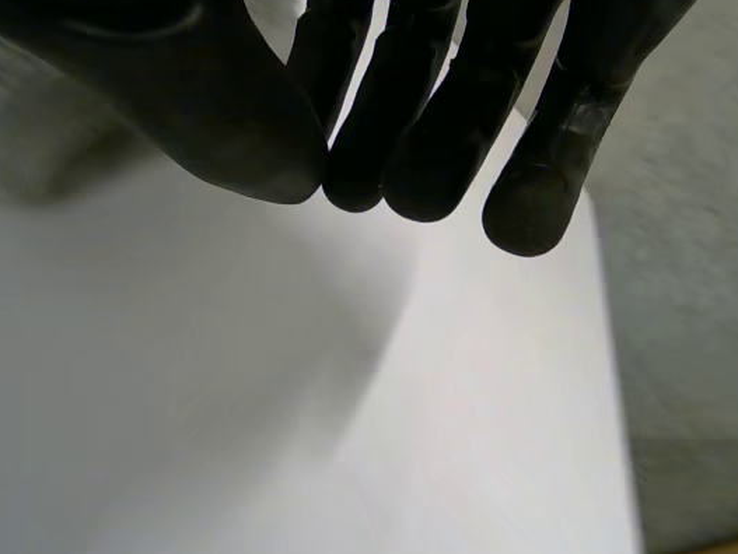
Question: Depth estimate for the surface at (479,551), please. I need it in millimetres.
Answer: 184 mm

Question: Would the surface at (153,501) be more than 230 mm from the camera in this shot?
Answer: No

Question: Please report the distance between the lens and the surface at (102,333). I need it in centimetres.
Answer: 12.9 cm

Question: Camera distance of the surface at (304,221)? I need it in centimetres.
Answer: 20.5 cm

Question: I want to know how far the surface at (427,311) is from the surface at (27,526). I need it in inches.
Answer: 6.5 in

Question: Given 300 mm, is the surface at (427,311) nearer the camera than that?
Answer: Yes

